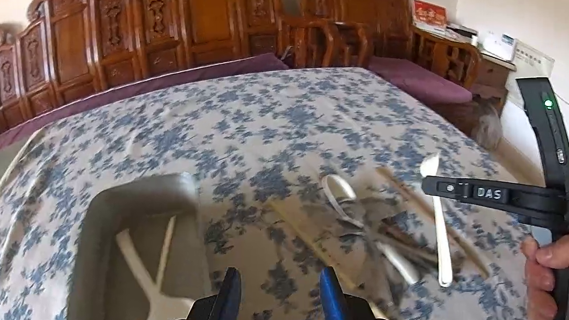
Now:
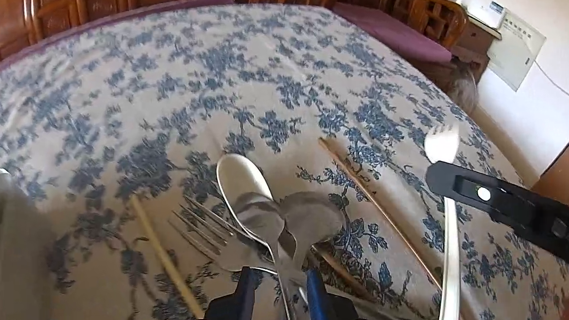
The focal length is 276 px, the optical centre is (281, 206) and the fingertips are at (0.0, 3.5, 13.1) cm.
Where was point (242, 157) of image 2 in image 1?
[336, 176]
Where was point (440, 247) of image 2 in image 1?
[456, 226]
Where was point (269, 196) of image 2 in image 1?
[354, 197]
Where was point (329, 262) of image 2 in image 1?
[391, 231]
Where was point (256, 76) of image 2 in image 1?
[327, 129]
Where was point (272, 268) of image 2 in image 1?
[363, 233]
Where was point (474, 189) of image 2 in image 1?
[446, 187]
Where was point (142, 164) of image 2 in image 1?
[268, 182]
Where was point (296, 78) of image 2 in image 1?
[354, 129]
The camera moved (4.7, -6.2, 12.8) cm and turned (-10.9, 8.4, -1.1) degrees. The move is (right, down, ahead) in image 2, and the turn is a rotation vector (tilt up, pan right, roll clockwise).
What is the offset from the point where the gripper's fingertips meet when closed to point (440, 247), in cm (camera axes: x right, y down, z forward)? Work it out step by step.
In image 1: (456, 226)
Lens distortion: noticeable, but triangulation still works here
Corrected for the turn = (456, 226) rotated by (10.9, -8.4, 1.1) degrees = (404, 176)
Parallax in y = 176 - 247 = -71 px
Pixels from centre = 176 - 206 = -30 px
Depth = (focal length × move down - pixels from centre × move ahead) / parallax = (276 × (-6.2) - (-30) × 12.8) / (-71) = (-1711.2 - (-384)) / (-71) = -1327.2 / (-71) = 18.7 cm
Right of the camera ≈ 12.4 cm
Down from the camera ≈ 3.1 cm
From the fingertips = (right, down, depth) - fingertips = (12.4, 3.1, 18.7) - (0.0, 3.5, 13.1) = (12.4, -0.4, 5.6) cm
Between the fingers? no
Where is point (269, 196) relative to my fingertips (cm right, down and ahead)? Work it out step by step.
In image 1: (354, 197)
Lens distortion: small
Corrected for the turn = (354, 197) rotated by (10.9, -8.4, 1.1) degrees = (314, 145)
Parallax in y = 145 - 196 = -51 px
Pixels from centre = 145 - 206 = -61 px
Depth = (focal length × move down - pixels from centre × move ahead) / parallax = (276 × (-6.2) - (-61) × 12.8) / (-51) = (-1711.2 - (-780.8)) / (-51) = -930.4 / (-51) = 18.2 cm
Right of the camera = (x - centre x) × depth / focal length = (269 - 281) × 18.2 / 276 = -0.8 cm
Down from the camera = (y - centre y) × depth / focal length = (196 - 206) × 18.2 / 276 = -0.7 cm
From the fingertips = (right, down, depth) - fingertips = (-0.8, -0.7, 18.2) - (0.0, 3.5, 13.1) = (-0.8, -4.2, 5.1) cm
Between the fingers? no
